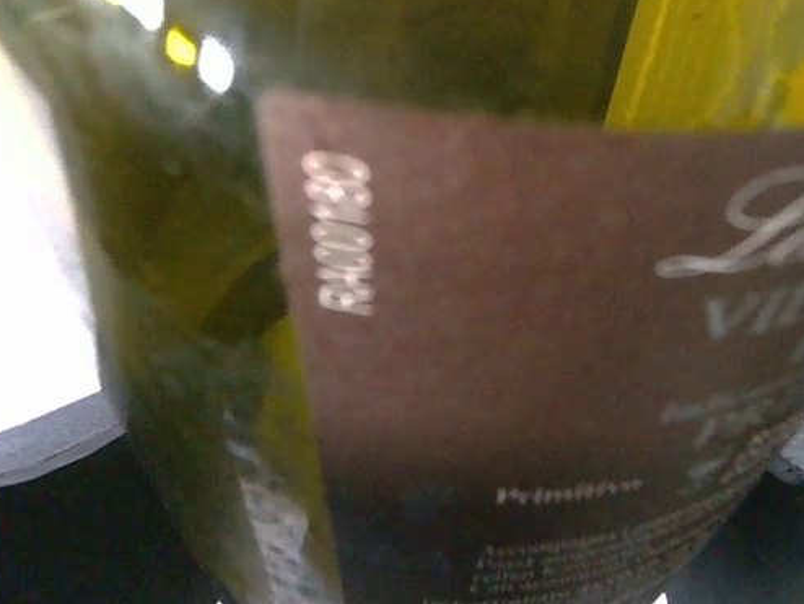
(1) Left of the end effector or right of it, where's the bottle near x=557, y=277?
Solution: right
